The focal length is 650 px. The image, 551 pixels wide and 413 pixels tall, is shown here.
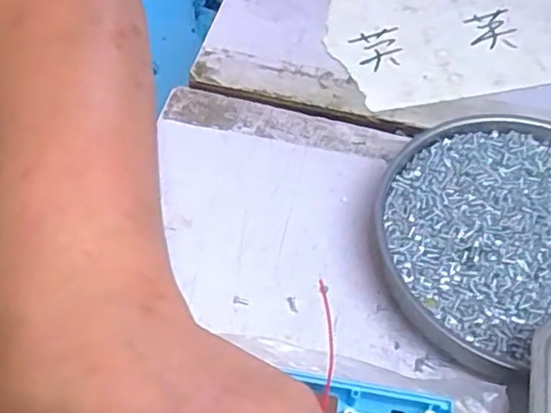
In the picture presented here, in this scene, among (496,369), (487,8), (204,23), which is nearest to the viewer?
(496,369)

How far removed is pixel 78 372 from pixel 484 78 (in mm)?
299

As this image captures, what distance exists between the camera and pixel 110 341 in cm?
17.1

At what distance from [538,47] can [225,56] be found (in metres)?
0.186

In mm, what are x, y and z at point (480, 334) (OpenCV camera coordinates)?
(89, 55, 282)

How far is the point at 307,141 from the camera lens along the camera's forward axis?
35.8 centimetres

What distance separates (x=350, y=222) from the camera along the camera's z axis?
1.054 ft

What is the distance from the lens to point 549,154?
0.336m

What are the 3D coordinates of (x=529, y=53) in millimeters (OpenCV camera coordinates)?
(150, -91, 393)

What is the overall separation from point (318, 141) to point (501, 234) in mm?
107

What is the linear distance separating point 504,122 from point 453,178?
4.3 cm

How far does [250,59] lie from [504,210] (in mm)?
166

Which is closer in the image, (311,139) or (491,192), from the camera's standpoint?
(491,192)

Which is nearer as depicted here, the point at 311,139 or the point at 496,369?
the point at 496,369

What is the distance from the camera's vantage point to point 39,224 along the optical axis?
0.637ft

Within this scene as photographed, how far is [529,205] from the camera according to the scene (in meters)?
0.325

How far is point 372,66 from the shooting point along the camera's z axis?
0.383m

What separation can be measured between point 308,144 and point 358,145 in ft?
0.089

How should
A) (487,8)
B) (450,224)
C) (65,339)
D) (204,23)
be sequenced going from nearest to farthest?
(65,339) → (450,224) → (487,8) → (204,23)

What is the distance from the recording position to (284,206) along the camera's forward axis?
32.9 centimetres

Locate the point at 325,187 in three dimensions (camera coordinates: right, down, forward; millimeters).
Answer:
(26, -10, 336)

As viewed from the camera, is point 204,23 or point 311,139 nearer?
point 311,139

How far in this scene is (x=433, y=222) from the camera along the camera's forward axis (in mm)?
315
